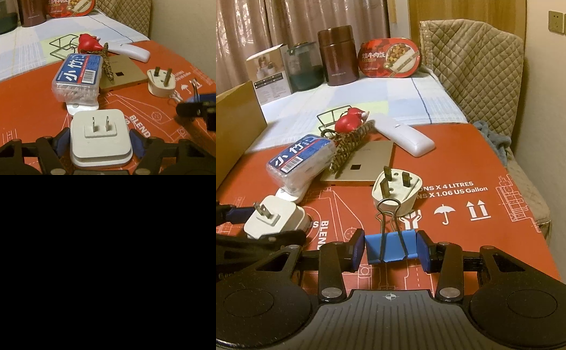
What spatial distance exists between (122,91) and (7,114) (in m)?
0.181

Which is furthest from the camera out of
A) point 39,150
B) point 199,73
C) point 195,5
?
point 195,5

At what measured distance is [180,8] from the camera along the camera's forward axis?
68.3 cm

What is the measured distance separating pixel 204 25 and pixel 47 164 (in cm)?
86.5

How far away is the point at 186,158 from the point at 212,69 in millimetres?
815

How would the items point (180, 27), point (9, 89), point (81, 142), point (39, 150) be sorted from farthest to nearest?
point (180, 27) > point (9, 89) > point (81, 142) > point (39, 150)

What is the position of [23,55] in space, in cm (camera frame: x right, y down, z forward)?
(-20.4, -8.2, 30.1)

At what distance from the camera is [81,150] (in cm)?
11.7

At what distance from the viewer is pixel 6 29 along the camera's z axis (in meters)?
0.425

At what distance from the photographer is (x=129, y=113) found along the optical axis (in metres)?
0.193

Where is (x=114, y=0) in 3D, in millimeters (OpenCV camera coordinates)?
(41, -450, 647)

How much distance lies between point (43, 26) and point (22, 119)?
1.341ft

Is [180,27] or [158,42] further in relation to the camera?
[158,42]

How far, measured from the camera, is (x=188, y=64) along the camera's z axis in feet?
1.006

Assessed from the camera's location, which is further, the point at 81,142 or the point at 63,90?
the point at 63,90

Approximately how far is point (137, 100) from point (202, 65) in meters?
0.722

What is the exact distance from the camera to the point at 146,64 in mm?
290

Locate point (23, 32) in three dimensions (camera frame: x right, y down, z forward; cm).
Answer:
(-29.8, -20.3, 42.3)

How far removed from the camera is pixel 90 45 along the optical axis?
0.862 ft

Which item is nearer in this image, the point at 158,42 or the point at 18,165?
the point at 18,165

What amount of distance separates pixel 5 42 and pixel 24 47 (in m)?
0.119

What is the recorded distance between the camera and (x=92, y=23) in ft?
1.549

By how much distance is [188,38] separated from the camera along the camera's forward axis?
2.369ft
